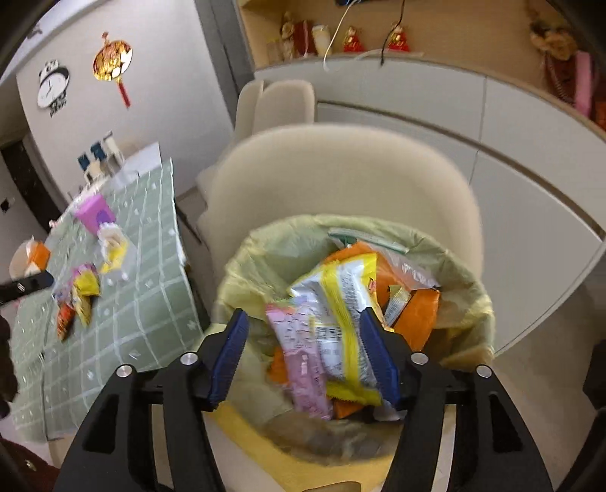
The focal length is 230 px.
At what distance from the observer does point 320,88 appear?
0.76 meters

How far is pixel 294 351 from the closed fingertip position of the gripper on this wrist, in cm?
6.5

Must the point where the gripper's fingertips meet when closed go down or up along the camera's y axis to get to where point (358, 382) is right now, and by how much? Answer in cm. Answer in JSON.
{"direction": "down", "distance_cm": 5.7}

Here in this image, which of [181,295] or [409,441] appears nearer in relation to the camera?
[409,441]

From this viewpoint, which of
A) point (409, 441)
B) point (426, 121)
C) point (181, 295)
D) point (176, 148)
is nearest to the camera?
point (409, 441)

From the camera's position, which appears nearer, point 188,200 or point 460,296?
point 460,296

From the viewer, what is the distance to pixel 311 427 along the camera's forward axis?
0.307 ft

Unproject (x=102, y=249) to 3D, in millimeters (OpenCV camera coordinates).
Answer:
(-322, -7, 270)

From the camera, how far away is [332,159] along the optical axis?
9.47 inches

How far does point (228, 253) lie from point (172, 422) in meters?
0.31

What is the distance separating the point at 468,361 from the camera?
121mm

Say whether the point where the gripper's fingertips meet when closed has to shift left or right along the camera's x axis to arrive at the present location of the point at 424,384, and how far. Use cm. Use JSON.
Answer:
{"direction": "right", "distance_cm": 3.7}

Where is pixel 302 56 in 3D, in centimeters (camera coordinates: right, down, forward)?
(-0.9, -108.2, 94.2)

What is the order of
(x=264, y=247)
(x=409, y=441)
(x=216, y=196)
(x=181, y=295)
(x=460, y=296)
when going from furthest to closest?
(x=216, y=196), (x=181, y=295), (x=264, y=247), (x=460, y=296), (x=409, y=441)

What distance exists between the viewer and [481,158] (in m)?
0.42

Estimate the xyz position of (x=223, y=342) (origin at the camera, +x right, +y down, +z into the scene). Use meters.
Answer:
(-0.031, 0.035, 0.084)

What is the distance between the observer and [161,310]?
0.857 ft

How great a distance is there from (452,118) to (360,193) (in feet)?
1.52

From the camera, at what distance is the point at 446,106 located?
0.42 meters

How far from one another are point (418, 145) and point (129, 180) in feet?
3.03

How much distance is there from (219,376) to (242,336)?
0.03 metres

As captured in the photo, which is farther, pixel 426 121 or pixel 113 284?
pixel 426 121

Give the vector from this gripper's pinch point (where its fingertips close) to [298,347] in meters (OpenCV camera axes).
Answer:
(-0.005, 0.038, 0.048)

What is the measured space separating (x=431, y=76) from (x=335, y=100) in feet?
1.40

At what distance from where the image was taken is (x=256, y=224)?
30.7cm

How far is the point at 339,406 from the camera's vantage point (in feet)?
0.54

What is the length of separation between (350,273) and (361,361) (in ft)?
0.21
